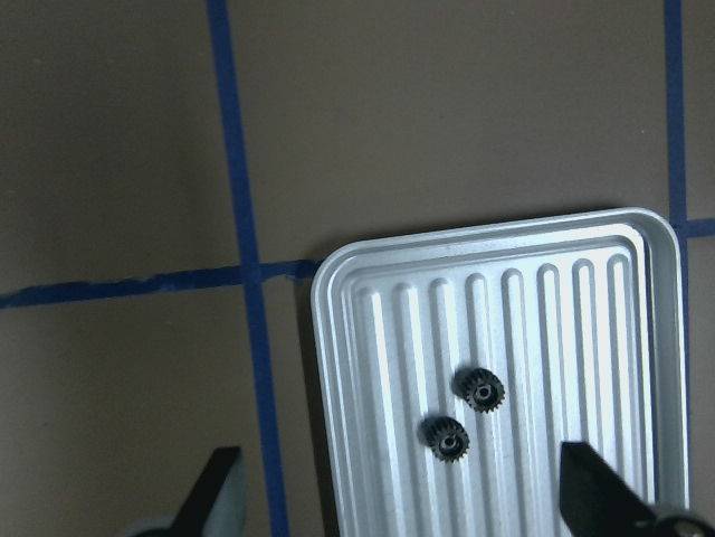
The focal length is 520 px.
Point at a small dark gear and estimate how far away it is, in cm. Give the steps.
Location: (445, 435)
Edges: (436, 417), (457, 459)
Apparent size = sqrt((457 - 436)^2 + (459 - 417)^2) = 47 px
Actual size ≈ 2.6 cm
Depth = focal length * actual size / apparent size = 520 * 2.6 / 47 = 28.8 cm
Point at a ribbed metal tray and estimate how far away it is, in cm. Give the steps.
Location: (562, 304)
Edges: (324, 403), (683, 361)
Apparent size = sqrt((683 - 324)^2 + (403 - 361)^2) = 361 px
Actual size ≈ 20.5 cm
Depth = focal length * actual size / apparent size = 520 * 20.5 / 361 = 29.5 cm
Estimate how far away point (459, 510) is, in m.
0.301
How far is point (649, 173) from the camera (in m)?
0.288
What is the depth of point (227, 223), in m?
0.271
